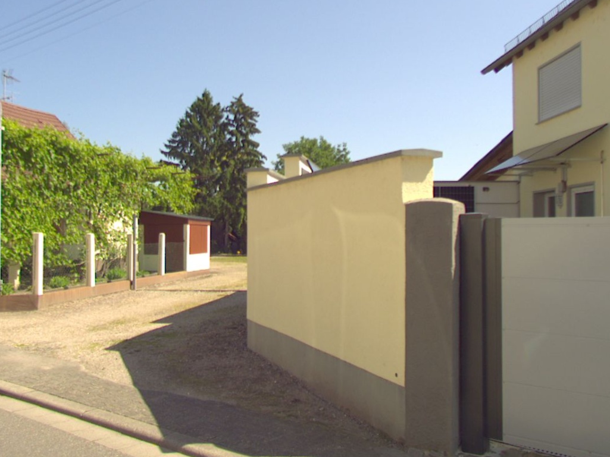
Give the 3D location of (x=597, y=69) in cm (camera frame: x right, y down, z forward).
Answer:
(550, -295, 1210)

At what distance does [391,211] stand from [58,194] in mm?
12598

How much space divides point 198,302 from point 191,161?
4922 cm

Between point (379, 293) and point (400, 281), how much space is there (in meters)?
0.29

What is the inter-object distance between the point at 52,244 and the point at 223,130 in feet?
165

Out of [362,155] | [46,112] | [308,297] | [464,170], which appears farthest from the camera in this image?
[46,112]

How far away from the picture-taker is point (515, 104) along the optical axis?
619 inches

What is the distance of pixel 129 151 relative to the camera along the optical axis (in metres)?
18.6

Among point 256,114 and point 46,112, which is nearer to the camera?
point 46,112

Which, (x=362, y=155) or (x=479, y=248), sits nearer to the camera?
(x=479, y=248)

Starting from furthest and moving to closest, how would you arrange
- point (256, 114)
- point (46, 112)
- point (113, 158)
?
point (256, 114)
point (46, 112)
point (113, 158)

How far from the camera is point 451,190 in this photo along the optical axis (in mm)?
4300

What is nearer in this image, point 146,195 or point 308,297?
point 308,297

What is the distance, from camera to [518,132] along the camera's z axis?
17.9 metres

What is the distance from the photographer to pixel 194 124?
60.4m

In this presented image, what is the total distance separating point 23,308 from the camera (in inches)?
433

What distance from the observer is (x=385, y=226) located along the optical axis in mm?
4676

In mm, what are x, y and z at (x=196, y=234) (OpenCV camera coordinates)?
(-3823, 208, 20372)

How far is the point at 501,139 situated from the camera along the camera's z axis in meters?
18.5

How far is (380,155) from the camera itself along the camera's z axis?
477 cm

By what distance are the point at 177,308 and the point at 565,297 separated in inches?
348

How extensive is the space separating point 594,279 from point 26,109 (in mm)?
26406

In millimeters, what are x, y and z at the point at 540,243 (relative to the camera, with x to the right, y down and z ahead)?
(1519, 97, 4121)
